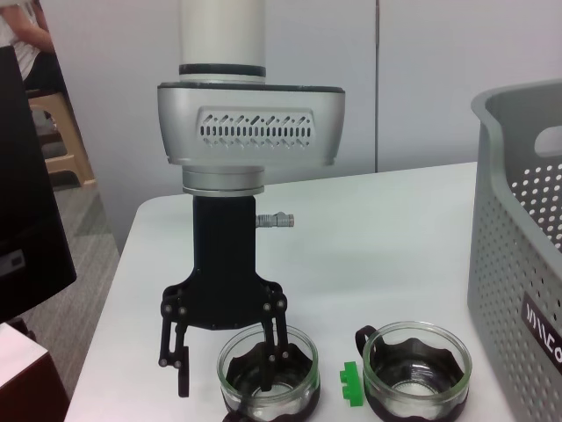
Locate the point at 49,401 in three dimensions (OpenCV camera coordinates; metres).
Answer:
(-0.355, 0.281, 0.805)

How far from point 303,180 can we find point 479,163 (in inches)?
14.18

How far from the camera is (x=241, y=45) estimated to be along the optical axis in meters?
0.306

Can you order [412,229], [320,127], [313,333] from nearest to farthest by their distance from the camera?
1. [320,127]
2. [313,333]
3. [412,229]

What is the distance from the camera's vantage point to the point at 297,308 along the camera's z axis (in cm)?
50.4

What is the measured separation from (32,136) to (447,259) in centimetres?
47.5

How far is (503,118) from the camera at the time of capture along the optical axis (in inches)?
16.39

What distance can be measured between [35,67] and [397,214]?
1.971 metres

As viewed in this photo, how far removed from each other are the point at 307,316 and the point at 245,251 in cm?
17.0

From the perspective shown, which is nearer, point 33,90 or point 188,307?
point 188,307

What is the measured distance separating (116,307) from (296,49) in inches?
14.31

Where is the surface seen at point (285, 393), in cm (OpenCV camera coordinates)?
(0.0, 12.4, 37.1)

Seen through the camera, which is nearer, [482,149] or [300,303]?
[482,149]

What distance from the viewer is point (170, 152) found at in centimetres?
31.7

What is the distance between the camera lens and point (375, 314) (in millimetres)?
487

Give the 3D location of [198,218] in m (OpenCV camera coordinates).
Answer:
(-0.056, 0.003, 0.337)

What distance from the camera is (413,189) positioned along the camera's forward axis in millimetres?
666

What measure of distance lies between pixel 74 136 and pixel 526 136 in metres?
2.155

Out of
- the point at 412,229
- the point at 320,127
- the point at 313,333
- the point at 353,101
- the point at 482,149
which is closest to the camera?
the point at 320,127

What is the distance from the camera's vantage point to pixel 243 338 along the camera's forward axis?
0.422m

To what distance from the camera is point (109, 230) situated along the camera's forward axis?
203.6cm

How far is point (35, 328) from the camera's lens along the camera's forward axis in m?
1.636

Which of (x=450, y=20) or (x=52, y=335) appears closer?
(x=450, y=20)
